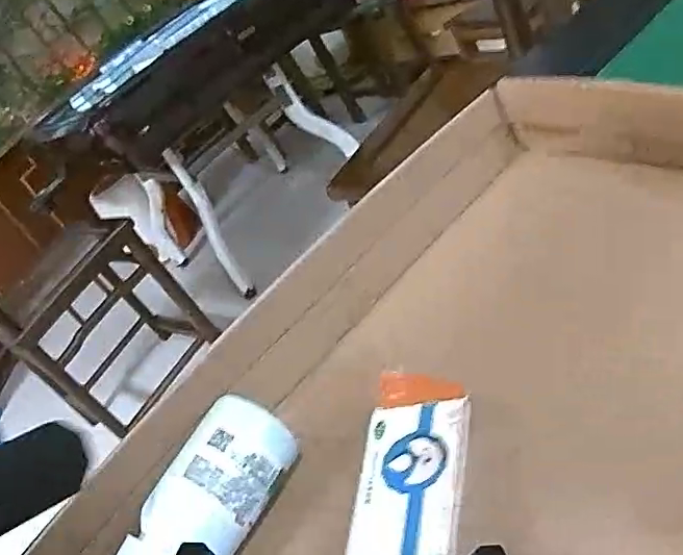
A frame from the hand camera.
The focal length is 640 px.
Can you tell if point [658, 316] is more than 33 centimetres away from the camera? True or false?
False

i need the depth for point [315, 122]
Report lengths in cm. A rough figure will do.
201 centimetres

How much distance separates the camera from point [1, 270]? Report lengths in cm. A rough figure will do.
250 centimetres

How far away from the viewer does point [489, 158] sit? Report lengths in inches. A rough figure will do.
12 inches

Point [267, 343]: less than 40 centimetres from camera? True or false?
True

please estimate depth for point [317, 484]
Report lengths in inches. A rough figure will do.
8 inches

